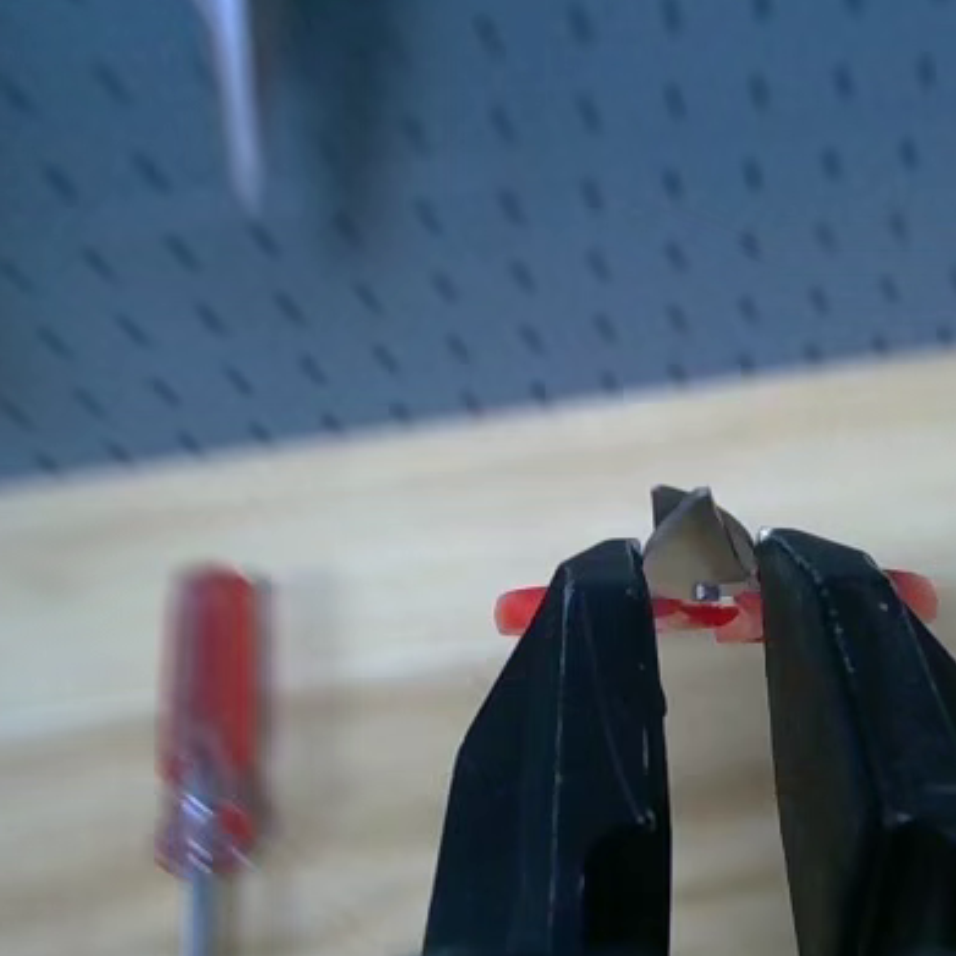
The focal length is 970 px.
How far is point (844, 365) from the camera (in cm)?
33.8
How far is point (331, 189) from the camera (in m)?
0.27
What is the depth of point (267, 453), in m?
0.34
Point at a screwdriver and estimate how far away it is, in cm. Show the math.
Location: (209, 727)
Edge pixels: (162, 817), (257, 817)
Apparent size = 257 - 162 = 95 px
True size ≈ 2.3 cm
Distance = focal length * true size / apparent size = 970 * 2.3 / 95 = 23.5 cm
